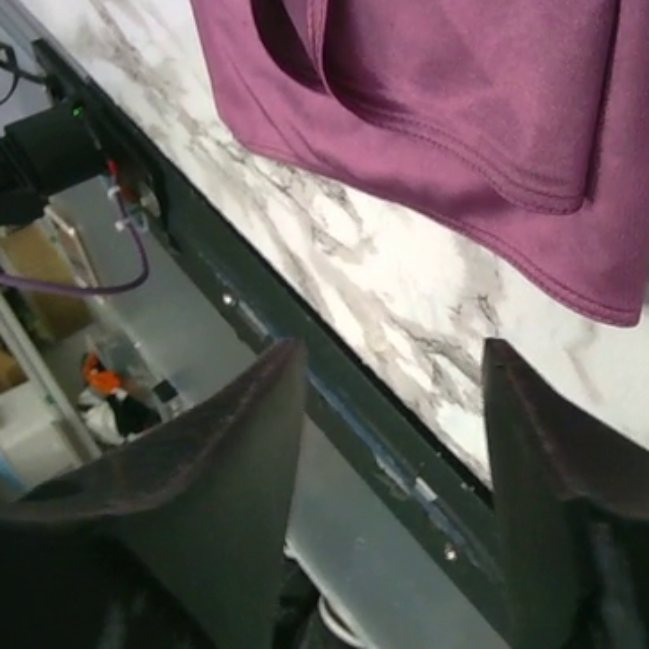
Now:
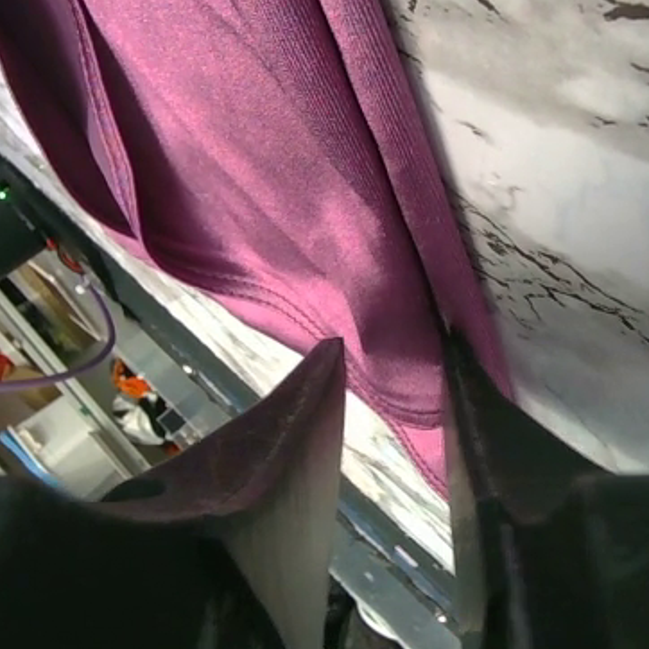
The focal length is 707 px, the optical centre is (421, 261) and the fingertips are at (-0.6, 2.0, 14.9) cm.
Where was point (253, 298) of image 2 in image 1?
[403, 131]
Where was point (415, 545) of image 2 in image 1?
[449, 465]
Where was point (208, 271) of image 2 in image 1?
[371, 106]
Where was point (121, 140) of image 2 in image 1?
out of view
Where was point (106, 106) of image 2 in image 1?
out of view
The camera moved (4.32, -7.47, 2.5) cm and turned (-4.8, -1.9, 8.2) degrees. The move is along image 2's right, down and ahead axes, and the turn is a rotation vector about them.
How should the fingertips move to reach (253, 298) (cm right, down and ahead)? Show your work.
In image 1: (403, 131)
Lens distortion: small
Without the rotation = (403, 131) rotated by (4.8, 1.9, -8.2) degrees = (403, 71)
Disparity in y = 71 - 298 = -227 px
Pixels from centre = 71 - 261 = -190 px
Depth = (focal length × move down - pixels from centre × move ahead) / disparity = (707 × (-7.47) - (-190) × 2.5) / (-227) = (-5281.29 - (-475)) / (-227) = -4806.29 / (-227) = 21.2 cm
Right of the camera = (x - centre x) × depth / focal length = (253 - 421) × 21.2 / 707 = -5.0 cm
Down from the camera = (y - centre y) × depth / focal length = (298 - 261) × 21.2 / 707 = 1.1 cm
From the fingertips = (right, down, depth) - fingertips = (-5.0, 1.1, 21.2) - (-0.6, 2.0, 14.9) = (-4.4, -0.9, 6.3) cm
Between the fingers? no
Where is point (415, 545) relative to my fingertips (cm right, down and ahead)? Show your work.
In image 1: (449, 465)
Lens distortion: small
Without the rotation = (449, 465) rotated by (4.8, 1.9, -8.2) degrees = (496, 395)
Disparity in y = 395 - 545 = -150 px
Pixels from centre = 395 - 261 = 134 px
Depth = (focal length × move down - pixels from centre × move ahead) / disparity = (707 × (-7.47) - 134 × 2.5) / (-150) = (-5281.29 - 335) / (-150) = -5616.29 / (-150) = 37.4 cm
Right of the camera = (x - centre x) × depth / focal length = (415 - 421) × 37.4 / 707 = -0.3 cm
Down from the camera = (y - centre y) × depth / focal length = (545 - 261) × 37.4 / 707 = 15.0 cm
From the fingertips = (right, down, depth) - fingertips = (-0.3, 15.0, 37.4) - (-0.6, 2.0, 14.9) = (0.3, 13.0, 22.5) cm
Between the fingers? no
